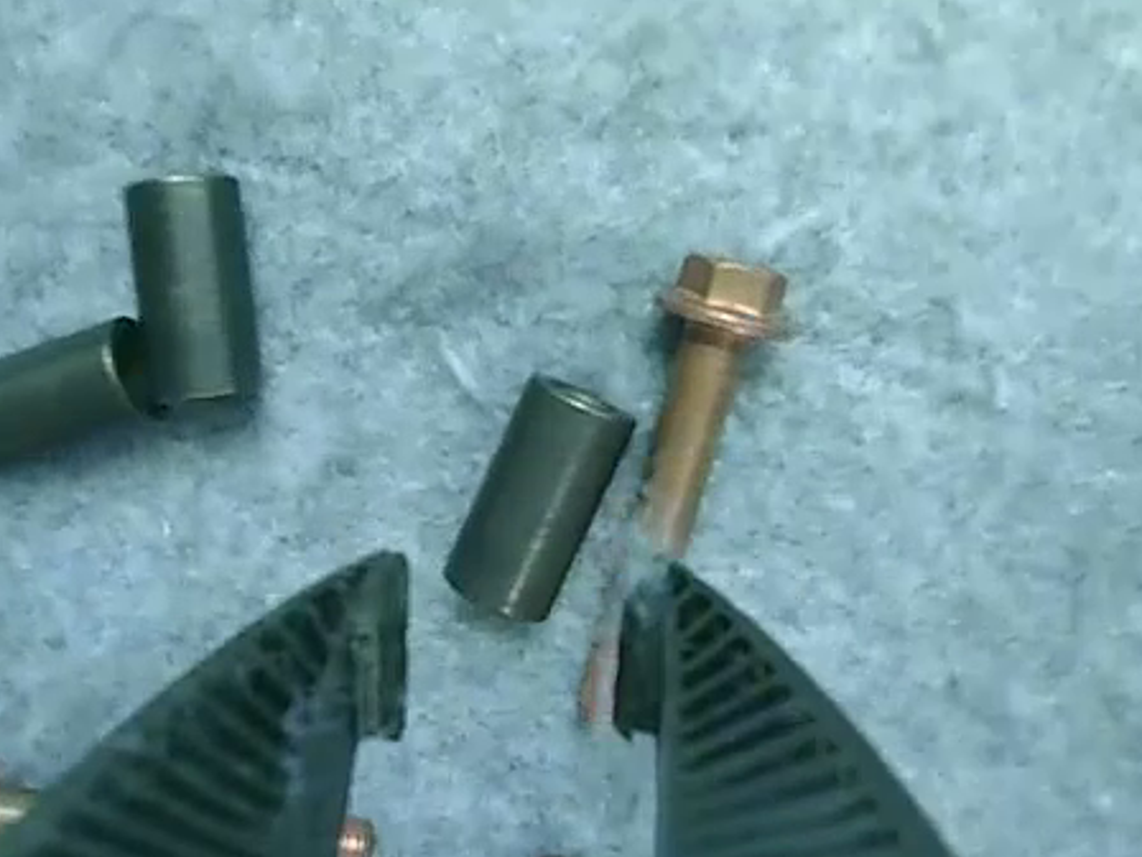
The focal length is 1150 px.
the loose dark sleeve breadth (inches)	0.7
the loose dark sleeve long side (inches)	1.4
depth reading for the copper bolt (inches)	6.6
